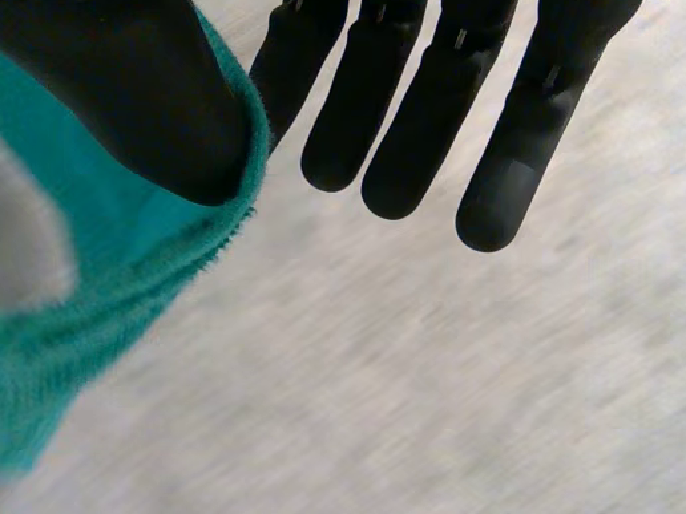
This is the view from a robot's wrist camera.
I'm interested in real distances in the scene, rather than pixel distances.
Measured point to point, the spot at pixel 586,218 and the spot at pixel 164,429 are 45.0cm apart.
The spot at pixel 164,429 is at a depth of 47.1cm.
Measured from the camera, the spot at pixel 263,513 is 46.9cm away.
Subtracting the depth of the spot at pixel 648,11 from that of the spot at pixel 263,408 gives -7.7cm.
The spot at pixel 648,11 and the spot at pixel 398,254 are 38.3cm apart.
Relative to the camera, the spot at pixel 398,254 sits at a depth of 50.5cm.
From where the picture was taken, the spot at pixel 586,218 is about 52.5cm away.
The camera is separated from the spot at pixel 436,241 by 50.9cm.
